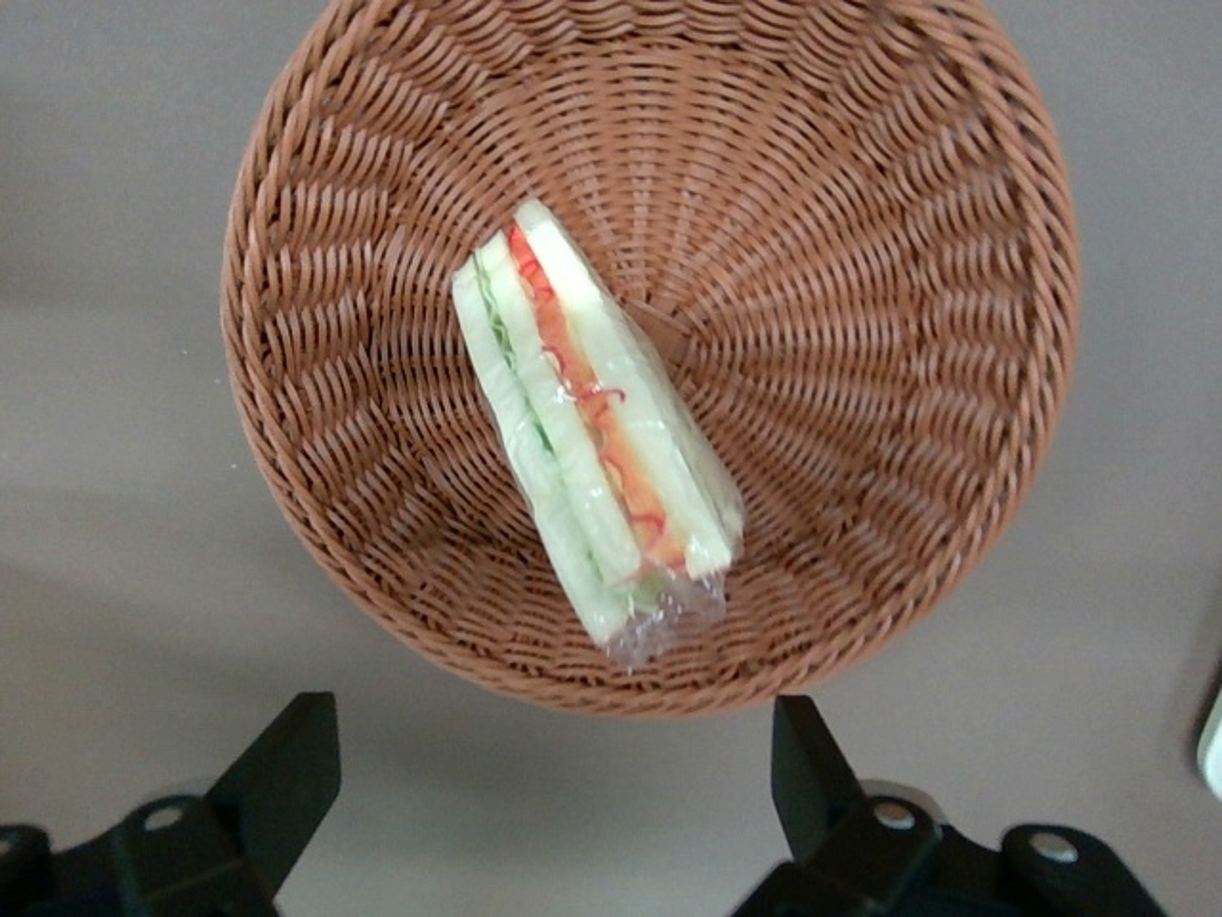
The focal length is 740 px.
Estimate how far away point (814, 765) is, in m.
0.12
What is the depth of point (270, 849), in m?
0.12
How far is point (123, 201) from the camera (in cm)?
29.1
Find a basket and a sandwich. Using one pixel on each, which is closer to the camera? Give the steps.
Basket: at (860, 287), depth ≈ 28.2 cm
Sandwich: at (592, 449), depth ≈ 21.8 cm
Comparison: 21.8 < 28.2
Answer: sandwich
